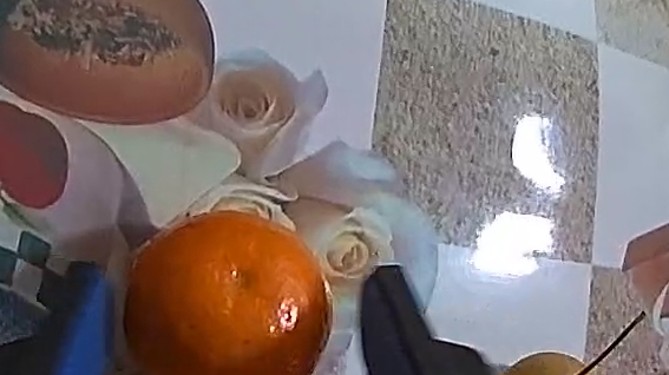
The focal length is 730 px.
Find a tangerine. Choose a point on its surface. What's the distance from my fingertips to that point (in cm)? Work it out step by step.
Where the fingertips would meet: pixel (227, 278), depth ≈ 13.1 cm
Tangerine: pixel (225, 300), depth ≈ 11.3 cm
Forward = object depth - fingertip depth = 11.3 - 13.1 = -1.8 cm
Right of the fingertips ≈ 0.0 cm
Down from the fingertips ≈ -0.1 cm
Straight-line distance = √(forward² + right² + down²) = √((-1.8)² + 0.0² + (-0.1)²) = 1.8 cm
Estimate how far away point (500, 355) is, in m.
0.15
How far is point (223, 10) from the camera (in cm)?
16.0
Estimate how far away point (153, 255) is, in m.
0.12
